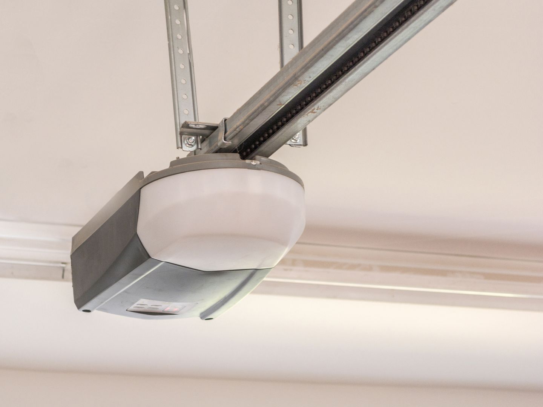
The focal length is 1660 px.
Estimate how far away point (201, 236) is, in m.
2.311
